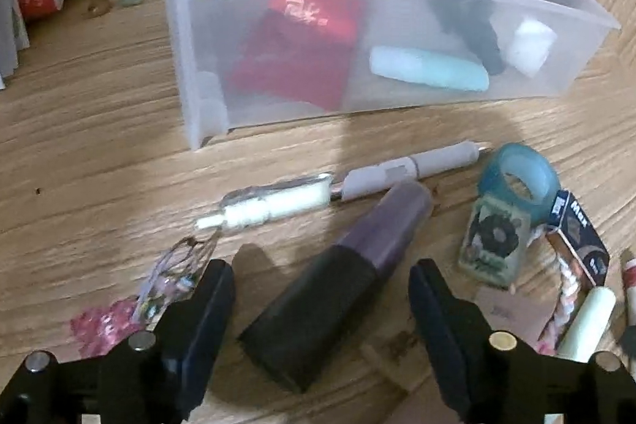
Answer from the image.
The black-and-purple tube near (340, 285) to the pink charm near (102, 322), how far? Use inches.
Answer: 3.3 inches.
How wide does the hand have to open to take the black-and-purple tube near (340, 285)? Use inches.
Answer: 0.9 inches.
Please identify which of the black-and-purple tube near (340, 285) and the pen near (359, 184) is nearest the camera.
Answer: The black-and-purple tube.
